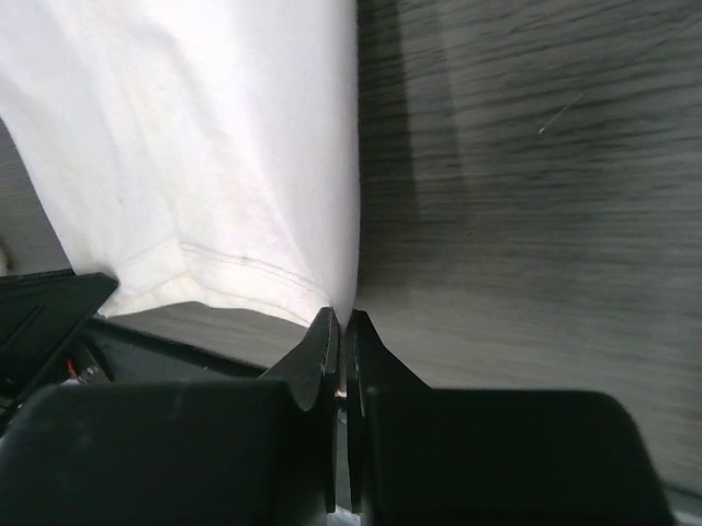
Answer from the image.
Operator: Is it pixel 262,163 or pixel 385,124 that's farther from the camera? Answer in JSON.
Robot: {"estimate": "pixel 262,163"}
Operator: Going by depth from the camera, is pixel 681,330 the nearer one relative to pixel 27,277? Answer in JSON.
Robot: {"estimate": true}
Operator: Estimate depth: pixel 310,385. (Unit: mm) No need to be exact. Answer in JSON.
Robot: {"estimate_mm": 77}
